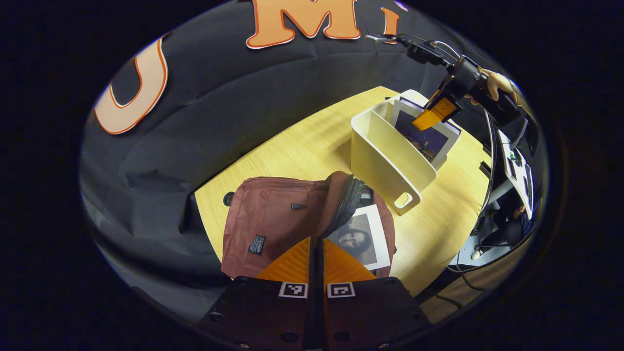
The spot at pixel [254, 147] or the spot at pixel [272, 81], farther from camera?
[1] the spot at pixel [254, 147]
[2] the spot at pixel [272, 81]
Answer: [1] the spot at pixel [254, 147]
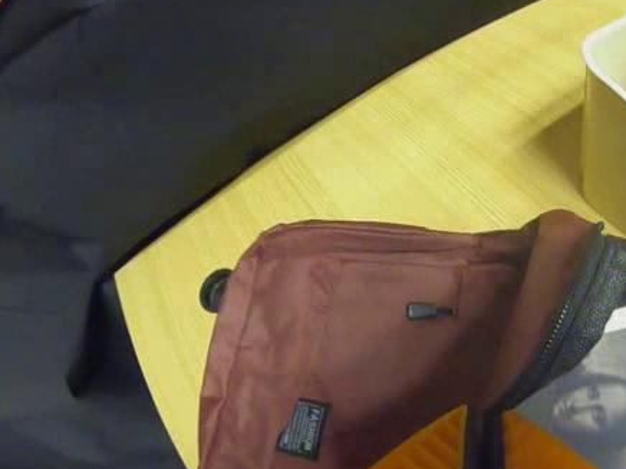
The spot at pixel [402, 221] or the spot at pixel [467, 299], farther from camera?
[1] the spot at pixel [402, 221]
[2] the spot at pixel [467, 299]
Answer: [1] the spot at pixel [402, 221]
